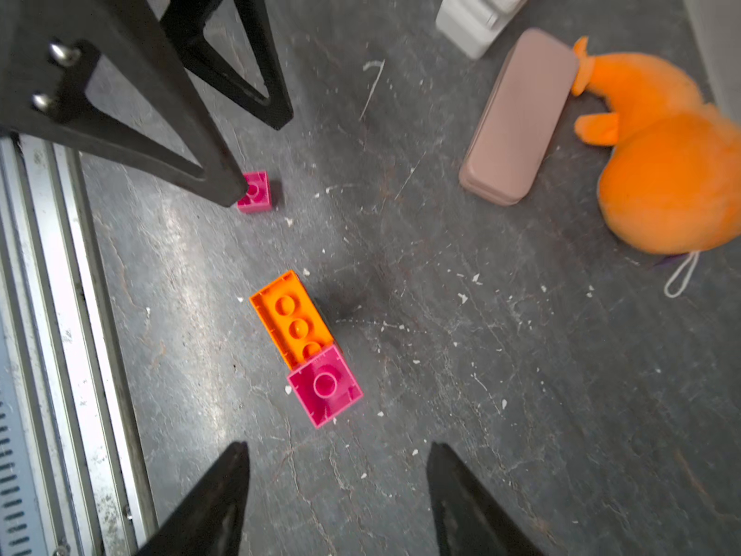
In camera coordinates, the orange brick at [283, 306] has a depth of 19 cm.
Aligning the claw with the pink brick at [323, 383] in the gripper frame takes 1 cm to the left and 4 cm down.
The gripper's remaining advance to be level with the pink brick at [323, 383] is 7 cm.
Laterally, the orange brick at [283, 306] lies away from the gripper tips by 4 cm to the left.
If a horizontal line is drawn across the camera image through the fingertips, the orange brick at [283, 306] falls above it.
